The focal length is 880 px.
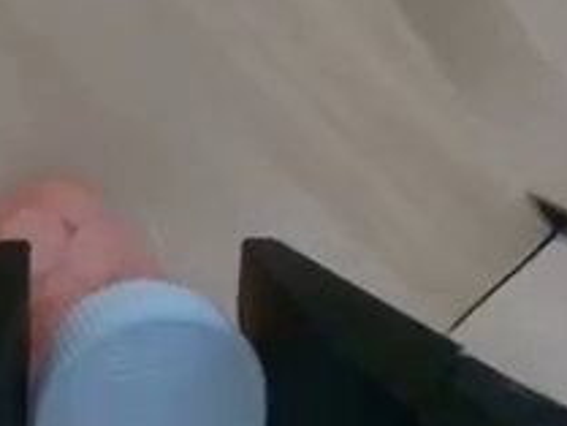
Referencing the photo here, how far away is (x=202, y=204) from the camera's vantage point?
0.16 meters

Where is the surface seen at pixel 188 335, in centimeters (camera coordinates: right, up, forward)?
(-1.0, -1.2, 9.2)

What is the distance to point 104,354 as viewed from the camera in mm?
88

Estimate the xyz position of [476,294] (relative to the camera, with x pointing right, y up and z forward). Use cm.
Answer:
(3.7, -1.6, 19.6)

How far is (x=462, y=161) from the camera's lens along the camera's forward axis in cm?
18.5

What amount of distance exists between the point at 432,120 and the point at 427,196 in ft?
0.05

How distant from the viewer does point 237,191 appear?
165 millimetres

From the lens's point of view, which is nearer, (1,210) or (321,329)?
(321,329)

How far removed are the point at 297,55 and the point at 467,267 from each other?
6.0cm

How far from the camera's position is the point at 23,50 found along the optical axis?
0.14 metres

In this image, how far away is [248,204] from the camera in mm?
167

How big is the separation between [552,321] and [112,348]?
20.7 centimetres

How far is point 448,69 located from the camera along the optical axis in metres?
0.23

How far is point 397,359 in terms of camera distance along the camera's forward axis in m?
0.08

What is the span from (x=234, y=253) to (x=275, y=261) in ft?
0.23

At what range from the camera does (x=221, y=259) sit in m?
0.17

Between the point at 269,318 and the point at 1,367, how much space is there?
3.5 centimetres

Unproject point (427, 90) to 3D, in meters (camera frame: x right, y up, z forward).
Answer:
(0.026, 0.023, 0.176)

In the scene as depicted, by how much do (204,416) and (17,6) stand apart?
7.6cm
